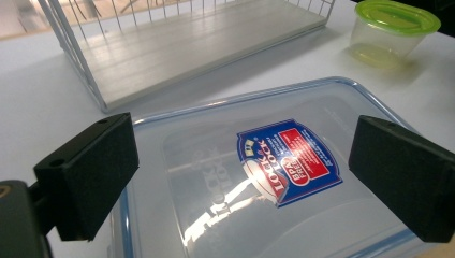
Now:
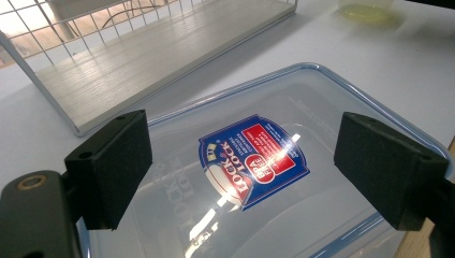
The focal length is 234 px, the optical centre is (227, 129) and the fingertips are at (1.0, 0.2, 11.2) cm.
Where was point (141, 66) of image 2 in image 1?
[171, 54]
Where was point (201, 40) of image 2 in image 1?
[231, 38]
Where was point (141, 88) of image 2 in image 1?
[170, 76]
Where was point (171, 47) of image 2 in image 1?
[201, 41]
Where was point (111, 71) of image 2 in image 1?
[141, 54]
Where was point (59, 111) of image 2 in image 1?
[87, 85]
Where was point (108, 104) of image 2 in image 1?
[138, 86]
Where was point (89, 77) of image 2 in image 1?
[120, 57]
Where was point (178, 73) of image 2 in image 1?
[207, 67]
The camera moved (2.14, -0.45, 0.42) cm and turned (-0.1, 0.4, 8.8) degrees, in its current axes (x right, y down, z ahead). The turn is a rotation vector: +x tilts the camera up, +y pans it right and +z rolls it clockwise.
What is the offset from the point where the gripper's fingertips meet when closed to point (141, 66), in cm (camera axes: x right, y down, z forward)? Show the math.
Match in image 1: (171, 54)
Lens distortion: small, but the point shifts too little to triangulate reliably
Depth by eye ~ 30.2 cm
Right of the camera = (x - centre x) * depth / focal length = (141 - 227) * 30.2 / 234 = -11.1 cm
Down from the camera = (y - centre y) * depth / focal length = (66 - 129) * 30.2 / 234 = -8.1 cm
From the fingertips = (right, down, depth) - fingertips = (-11.1, -8.1, 30.2) - (1.0, 0.2, 11.2) = (-12.1, -8.3, 19.0) cm
If I closed now, would that point be between the fingertips? no
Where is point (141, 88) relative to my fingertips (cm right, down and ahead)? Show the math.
Match in image 1: (170, 76)
Lens distortion: small
With the camera's turn undone = (170, 76) rotated by (0.1, -0.4, -8.8) degrees = (161, 85)
Parallax in x = 161 - 141 = 20 px
Pixels from centre = 161 - 227 = -66 px
Depth = (focal length * move right - pixels from centre * move ahead) / parallax = (234 * 2.14 - (-66) * 0.42) / 20 = (500.76 - (-27.72)) / 20 = 528.48 / 20 = 26.4 cm
Right of the camera = (x - centre x) * depth / focal length = (141 - 227) * 26.4 / 234 = -9.7 cm
Down from the camera = (y - centre y) * depth / focal length = (88 - 129) * 26.4 / 234 = -4.6 cm
From the fingertips = (right, down, depth) - fingertips = (-9.7, -4.6, 26.4) - (1.0, 0.2, 11.2) = (-10.7, -4.8, 15.2) cm
If I closed now, would that point be between the fingertips? no
